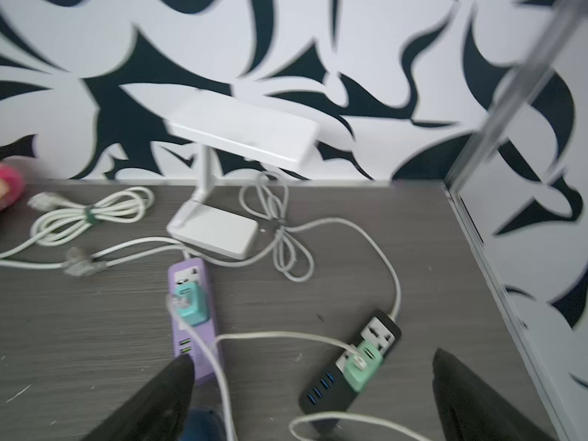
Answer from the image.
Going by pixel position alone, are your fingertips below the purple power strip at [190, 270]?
yes
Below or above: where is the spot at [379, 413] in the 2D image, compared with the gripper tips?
below
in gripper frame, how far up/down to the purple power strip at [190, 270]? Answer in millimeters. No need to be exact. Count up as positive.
-142
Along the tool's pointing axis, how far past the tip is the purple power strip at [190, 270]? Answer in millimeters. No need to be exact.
244
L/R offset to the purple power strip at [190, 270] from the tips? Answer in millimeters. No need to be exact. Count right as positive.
-198
